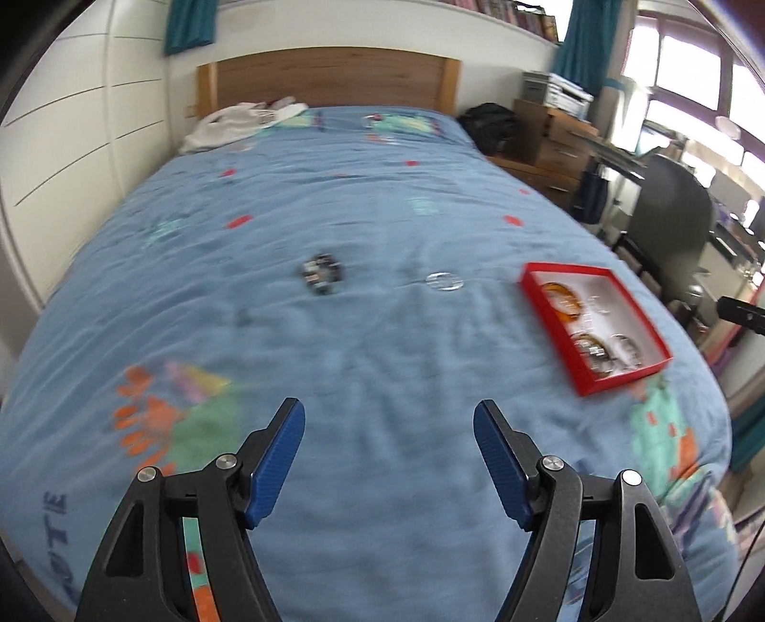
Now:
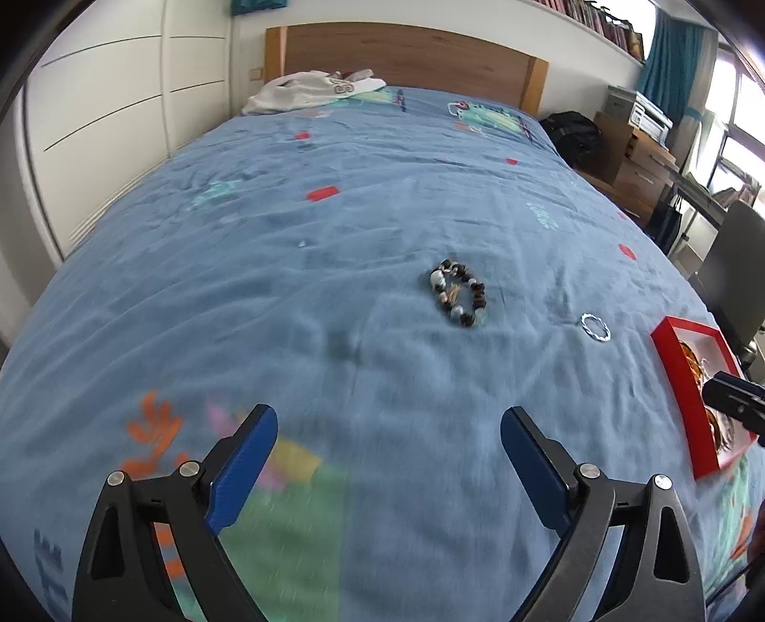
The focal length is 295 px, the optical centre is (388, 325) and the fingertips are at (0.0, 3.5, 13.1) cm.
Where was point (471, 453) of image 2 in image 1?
[321, 369]
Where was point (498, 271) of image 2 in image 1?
[360, 254]
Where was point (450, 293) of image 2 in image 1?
[319, 275]
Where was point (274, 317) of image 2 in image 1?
[202, 307]
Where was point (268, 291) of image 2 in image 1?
[201, 293]
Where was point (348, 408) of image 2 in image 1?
[245, 350]
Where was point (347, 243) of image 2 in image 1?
[252, 255]
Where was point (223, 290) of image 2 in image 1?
[172, 298]
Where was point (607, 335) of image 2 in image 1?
[456, 286]
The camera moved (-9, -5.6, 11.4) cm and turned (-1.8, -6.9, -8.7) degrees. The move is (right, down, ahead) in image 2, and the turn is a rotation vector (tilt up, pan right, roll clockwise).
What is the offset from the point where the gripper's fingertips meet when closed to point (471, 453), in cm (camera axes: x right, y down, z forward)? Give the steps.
Same point in image 1: (321, 369)
Lens distortion: too large to triangulate
Depth by eye ≈ 17.2 cm
Right of the camera ≈ 5.4 cm
Down from the camera ≈ 8.2 cm
Offset = (right, down, depth) − fingertips = (5.4, 8.2, 17.2) − (0.0, 3.5, 13.1) = (5.4, 4.7, 4.1) cm
Between the fingers? no
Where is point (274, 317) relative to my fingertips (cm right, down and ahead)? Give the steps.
Same point in image 1: (202, 307)
Lens distortion: too large to triangulate
Depth by eye ≈ 21.8 cm
Right of the camera ≈ -8.9 cm
Down from the camera ≈ -0.6 cm
Offset = (right, down, depth) − fingertips = (-8.9, -0.6, 21.8) − (0.0, 3.5, 13.1) = (-8.9, -4.1, 8.7) cm
Between the fingers? no
